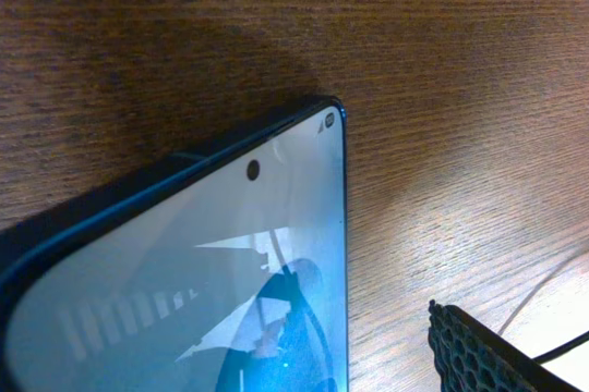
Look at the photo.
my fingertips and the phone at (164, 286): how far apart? roughly 1.7 inches
